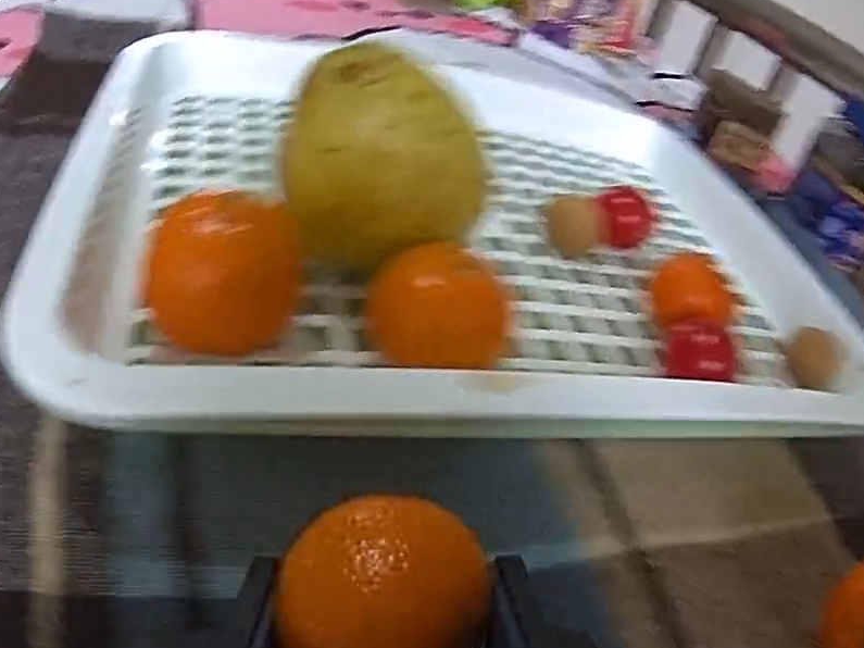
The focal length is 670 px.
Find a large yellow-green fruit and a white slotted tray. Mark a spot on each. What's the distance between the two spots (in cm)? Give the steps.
Large yellow-green fruit: pixel (384, 163), depth: about 17.4 cm
White slotted tray: pixel (185, 114), depth: about 28.1 cm
Difference across the image: about 11.6 cm
Depth difference = 28.1 - 17.4 = 10.7 cm
Straight-line distance = sqrt(difference across the image^2 + depth difference^2) = sqrt(11.6^2 + 10.7^2) = 15.8 cm
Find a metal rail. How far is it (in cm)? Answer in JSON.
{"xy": [825, 54], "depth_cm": 51.2}
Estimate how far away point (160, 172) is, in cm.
24.0
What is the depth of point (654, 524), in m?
0.19
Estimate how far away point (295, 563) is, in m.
0.10
